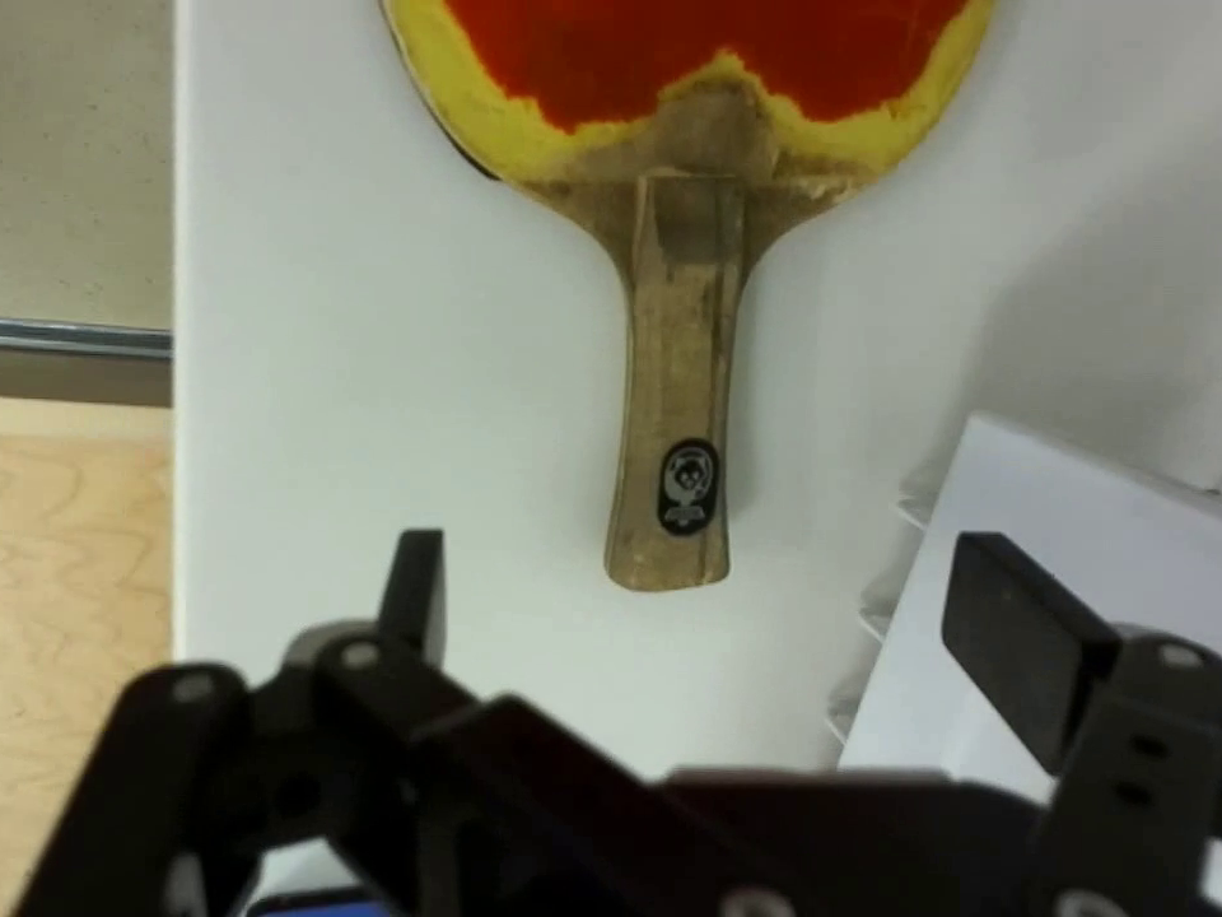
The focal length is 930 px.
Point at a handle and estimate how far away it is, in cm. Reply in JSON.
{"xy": [667, 526], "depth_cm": 23.4}
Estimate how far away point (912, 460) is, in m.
0.271
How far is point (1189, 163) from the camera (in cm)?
25.5
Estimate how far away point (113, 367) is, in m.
0.320
